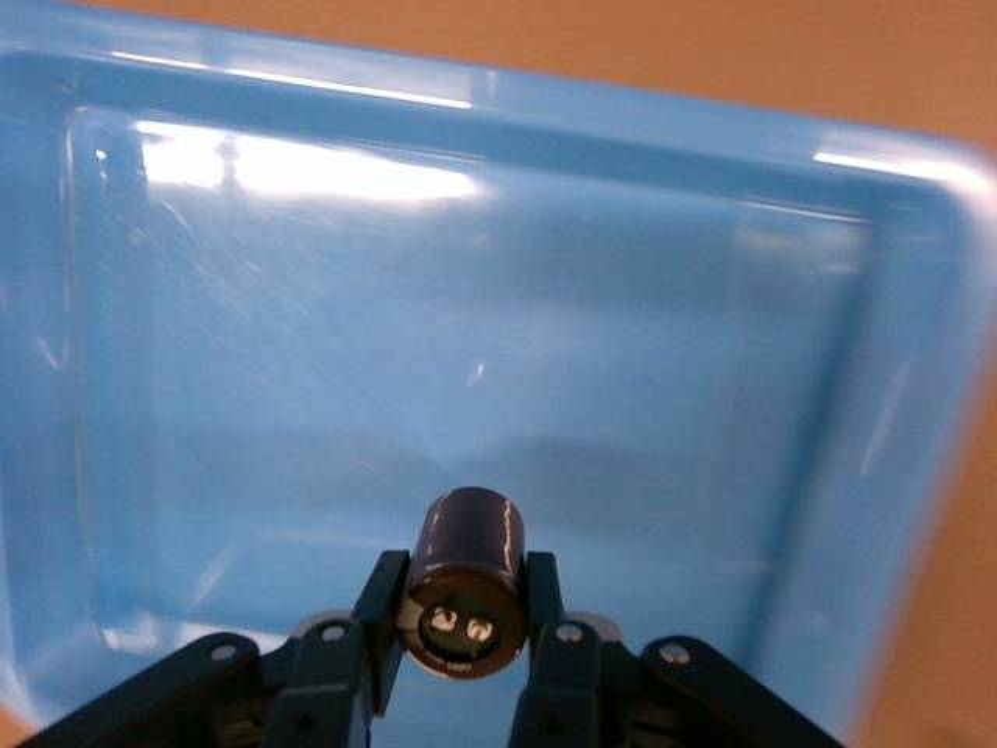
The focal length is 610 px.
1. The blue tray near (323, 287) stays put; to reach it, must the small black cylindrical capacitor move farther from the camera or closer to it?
farther
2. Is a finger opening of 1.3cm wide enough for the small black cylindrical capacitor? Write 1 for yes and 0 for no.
0
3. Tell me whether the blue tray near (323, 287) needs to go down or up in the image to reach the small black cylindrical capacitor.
down
